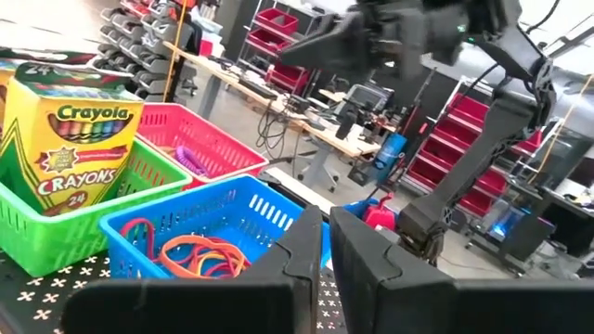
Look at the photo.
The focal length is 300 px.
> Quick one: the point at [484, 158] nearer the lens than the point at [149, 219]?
No
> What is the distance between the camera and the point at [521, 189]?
325.1 centimetres
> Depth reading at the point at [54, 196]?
20.6 centimetres
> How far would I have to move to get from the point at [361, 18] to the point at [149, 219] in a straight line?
23.5 centimetres
